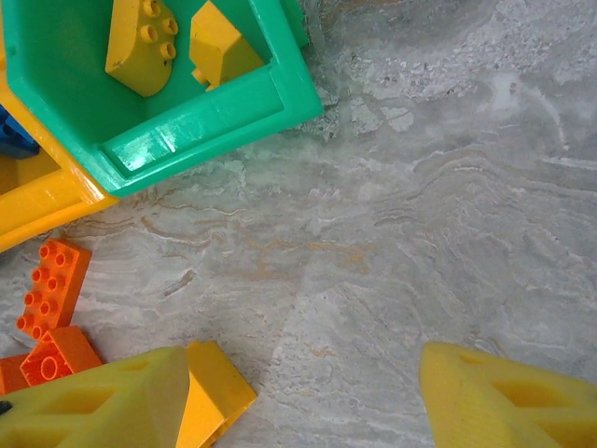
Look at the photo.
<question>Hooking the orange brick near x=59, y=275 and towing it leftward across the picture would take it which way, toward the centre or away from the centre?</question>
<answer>away from the centre</answer>
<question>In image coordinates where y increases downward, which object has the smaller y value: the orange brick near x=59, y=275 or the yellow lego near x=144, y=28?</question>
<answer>the yellow lego</answer>
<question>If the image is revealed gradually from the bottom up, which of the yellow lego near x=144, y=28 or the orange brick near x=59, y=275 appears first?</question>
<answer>the orange brick</answer>
